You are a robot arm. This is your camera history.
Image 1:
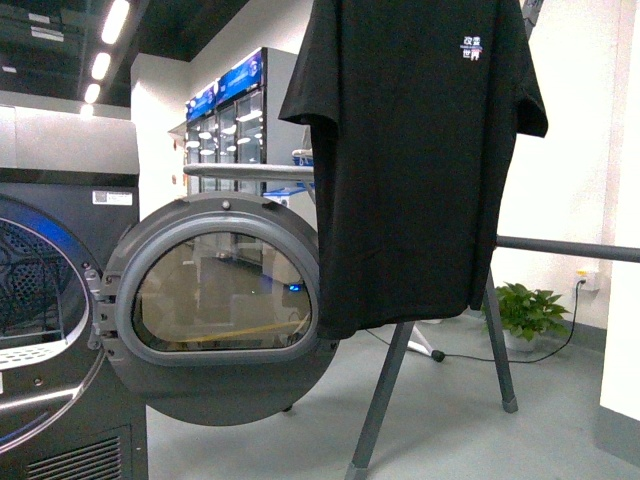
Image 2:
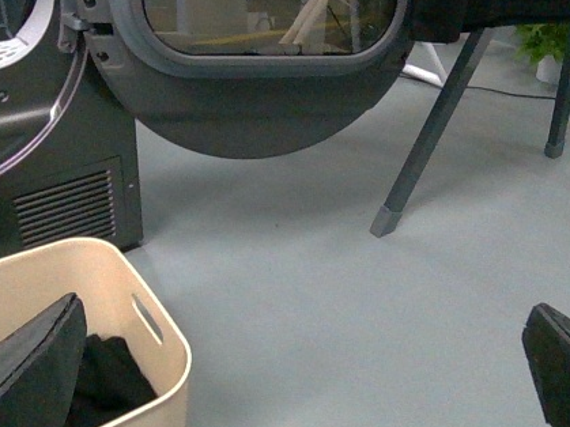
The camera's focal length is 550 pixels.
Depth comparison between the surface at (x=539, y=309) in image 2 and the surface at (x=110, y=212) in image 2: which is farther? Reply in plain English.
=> Looks like the surface at (x=110, y=212) in image 2.
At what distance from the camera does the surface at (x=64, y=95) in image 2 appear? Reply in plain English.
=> Roughly 78.0cm from the viewpoint.
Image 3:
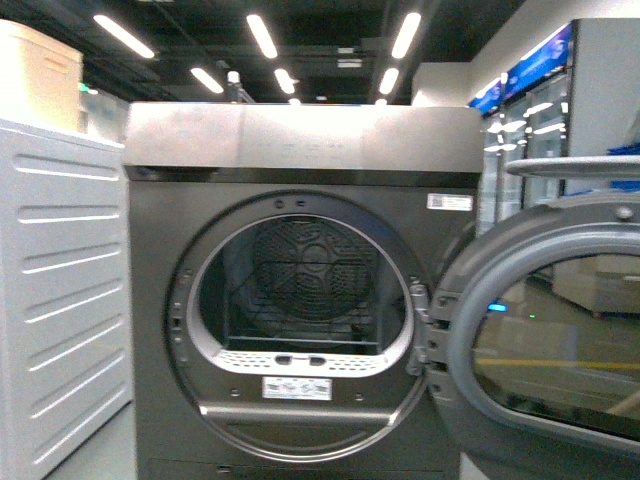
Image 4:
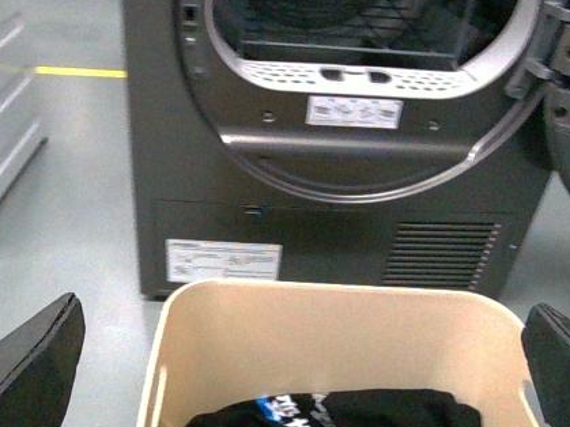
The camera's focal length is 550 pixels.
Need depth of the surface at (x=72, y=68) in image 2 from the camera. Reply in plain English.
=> Around 77.2cm.
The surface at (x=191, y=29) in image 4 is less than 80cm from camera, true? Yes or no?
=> yes
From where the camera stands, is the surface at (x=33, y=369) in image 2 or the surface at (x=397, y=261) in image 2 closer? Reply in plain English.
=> That would be the surface at (x=33, y=369) in image 2.
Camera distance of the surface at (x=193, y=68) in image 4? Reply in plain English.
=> Approximately 68.1cm.
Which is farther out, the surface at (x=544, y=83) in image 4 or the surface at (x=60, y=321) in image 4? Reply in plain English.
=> The surface at (x=544, y=83) in image 4, it's more distant.
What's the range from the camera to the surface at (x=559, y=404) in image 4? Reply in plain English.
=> The camera is 9.2cm from the surface at (x=559, y=404) in image 4.
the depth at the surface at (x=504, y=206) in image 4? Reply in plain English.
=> Estimated at 81.2cm.
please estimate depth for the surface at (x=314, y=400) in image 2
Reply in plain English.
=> Approximately 75.1cm.
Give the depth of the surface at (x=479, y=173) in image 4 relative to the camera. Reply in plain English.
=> It's 78.7cm away.
